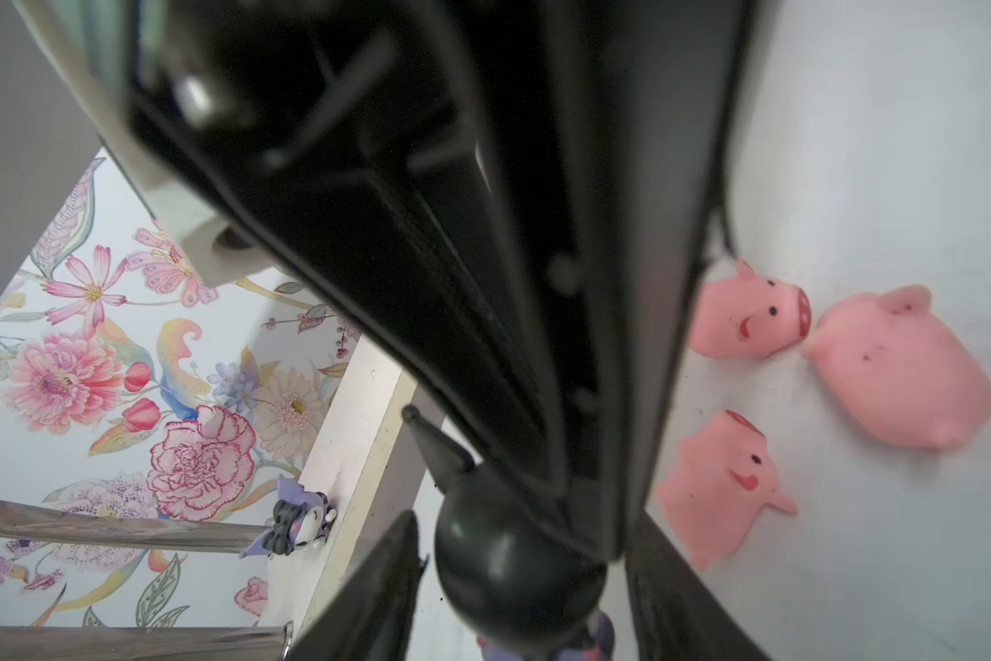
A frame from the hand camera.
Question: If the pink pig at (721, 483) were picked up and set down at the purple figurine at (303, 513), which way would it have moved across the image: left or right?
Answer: left

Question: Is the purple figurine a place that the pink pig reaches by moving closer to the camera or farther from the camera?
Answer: farther

